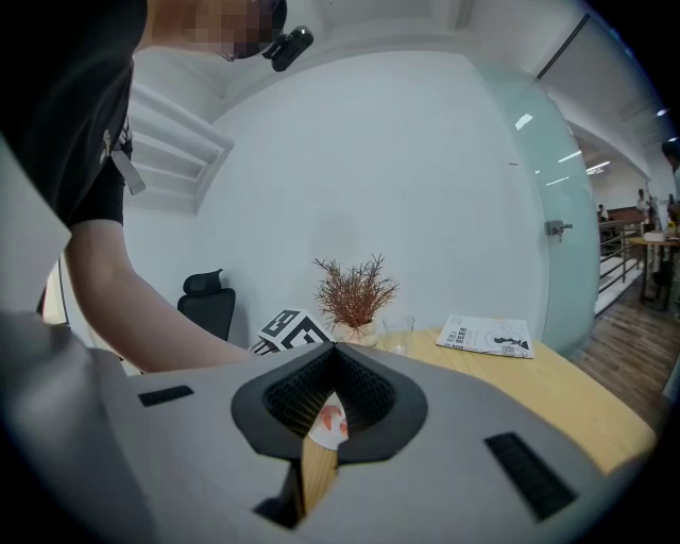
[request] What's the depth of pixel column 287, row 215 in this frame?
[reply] 863 millimeters.
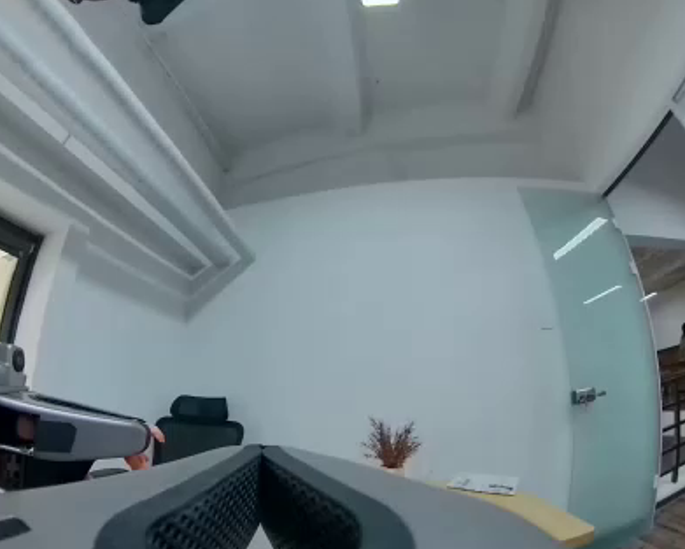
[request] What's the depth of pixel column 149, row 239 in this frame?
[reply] 1355 millimeters.
